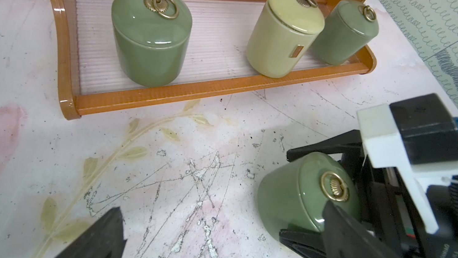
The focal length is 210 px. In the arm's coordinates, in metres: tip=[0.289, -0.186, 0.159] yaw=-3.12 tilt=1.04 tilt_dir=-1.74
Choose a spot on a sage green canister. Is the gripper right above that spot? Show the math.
Sage green canister: at (151, 17)
Spot straight below the gripper: (182, 227)
Error right in the image ≈ -0.057 m
Error up in the image ≈ 0.150 m
Image right, in the arm's axes = (cos(yaw), sin(yaw)) = (cos(-3.12), sin(-3.12)) = (-1.000, -0.022)
Image up, in the arm's axes = (-sin(yaw), cos(yaw)) = (0.022, -1.000)
Move = error right · image right + error up · image up = -0.057 · (-1.000, -0.022) + 0.150 · (0.022, -1.000) = (0.060, -0.149) m
Target = tip + move = (0.289, -0.186) + (0.060, -0.149) = (0.349, -0.335) m
Distance to move = √(0.060² + (-0.149)²) = 0.161 m
Lined up (within 0.02 m)? 0.161 ≥ 0.02, so no
